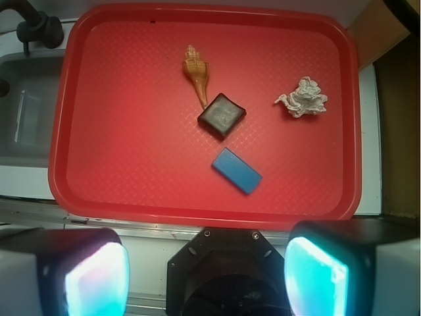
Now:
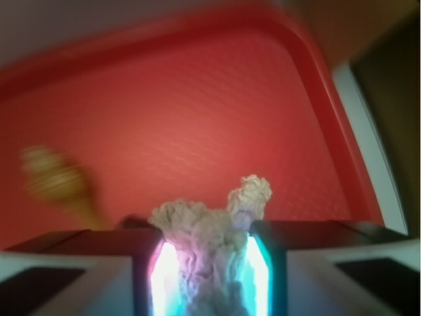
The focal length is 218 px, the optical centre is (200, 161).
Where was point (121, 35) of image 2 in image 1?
[247, 9]
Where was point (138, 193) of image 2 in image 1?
[224, 90]
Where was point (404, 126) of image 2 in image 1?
[393, 116]
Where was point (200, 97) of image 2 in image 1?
[275, 55]
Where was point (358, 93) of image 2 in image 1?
[372, 90]
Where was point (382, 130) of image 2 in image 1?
[380, 117]
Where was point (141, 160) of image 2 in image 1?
[232, 75]
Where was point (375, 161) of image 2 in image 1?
[368, 134]
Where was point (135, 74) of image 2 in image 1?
[245, 32]
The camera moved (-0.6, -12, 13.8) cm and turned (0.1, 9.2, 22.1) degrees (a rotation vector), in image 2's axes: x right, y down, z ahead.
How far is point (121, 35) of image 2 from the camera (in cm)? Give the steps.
Match in image 1: (247, 9)
Lens distortion: too large to triangulate
Estimated depth ~ 16.1 cm
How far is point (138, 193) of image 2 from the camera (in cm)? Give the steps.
Match in image 1: (224, 90)
Lens distortion: small
Without the rotation = (224, 90) rotated by (-0.1, -9.2, -22.1) degrees = (161, 93)
Disparity in y = 93 - 193 = -100 px
Pixels from centre = 93 - 161 = -68 px
Depth = (focal length * move down - pixels from centre * move ahead) / disparity = (218 * (-12) - (-68) * 13.8) / (-100) = (-2616 - (-938.4)) / (-100) = -1677.6 / (-100) = 16.8 cm
